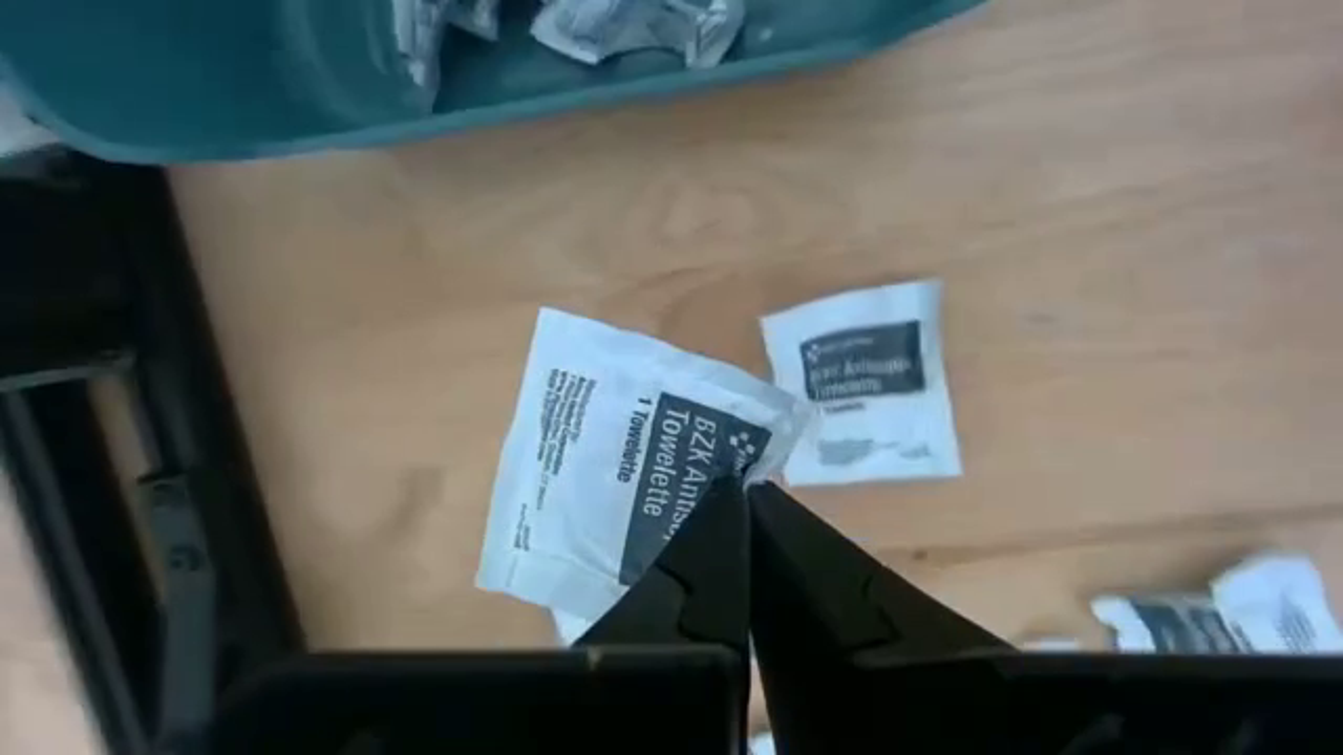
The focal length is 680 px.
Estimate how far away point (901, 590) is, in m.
0.069
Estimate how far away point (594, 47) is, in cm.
17.5
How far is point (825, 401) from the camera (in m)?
0.193
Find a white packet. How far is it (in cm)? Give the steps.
Position in the image: (855, 342)
Edges: (850, 293), (870, 478)
Apparent size = sqrt((870 - 850)^2 + (478 - 293)^2) = 186 px
Actual size: about 5.4 cm
Depth = focal length * actual size / apparent size = 680 * 5.4 / 186 = 19.7 cm
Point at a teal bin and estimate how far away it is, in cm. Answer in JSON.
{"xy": [160, 80], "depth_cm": 15.5}
